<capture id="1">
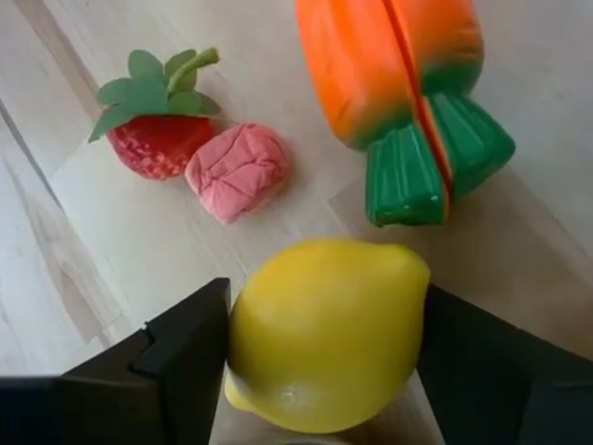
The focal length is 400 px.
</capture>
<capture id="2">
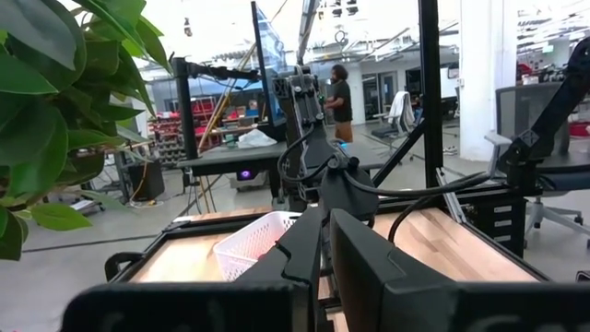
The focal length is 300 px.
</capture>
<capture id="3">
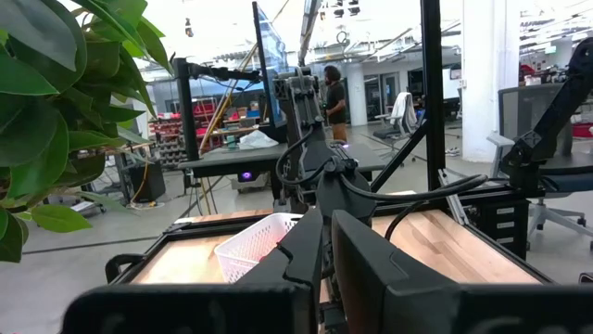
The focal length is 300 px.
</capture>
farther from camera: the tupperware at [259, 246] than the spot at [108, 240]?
no
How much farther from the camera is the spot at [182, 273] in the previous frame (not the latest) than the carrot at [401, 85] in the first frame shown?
519 millimetres
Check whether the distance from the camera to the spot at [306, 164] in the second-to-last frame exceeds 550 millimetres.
no
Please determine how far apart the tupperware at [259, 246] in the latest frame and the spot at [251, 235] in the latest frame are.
30 millimetres
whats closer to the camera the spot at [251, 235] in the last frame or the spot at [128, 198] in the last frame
the spot at [251, 235] in the last frame
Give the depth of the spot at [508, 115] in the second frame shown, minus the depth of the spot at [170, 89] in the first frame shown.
2067 millimetres
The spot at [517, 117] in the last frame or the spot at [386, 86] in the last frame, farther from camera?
the spot at [386, 86] in the last frame
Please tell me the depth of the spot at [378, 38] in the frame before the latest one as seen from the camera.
4762 millimetres
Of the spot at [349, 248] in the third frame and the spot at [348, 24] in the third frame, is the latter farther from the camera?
yes
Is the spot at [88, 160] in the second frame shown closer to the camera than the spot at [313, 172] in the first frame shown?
no
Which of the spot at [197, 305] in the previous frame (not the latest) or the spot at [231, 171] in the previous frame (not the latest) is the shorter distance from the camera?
the spot at [197, 305] in the previous frame (not the latest)
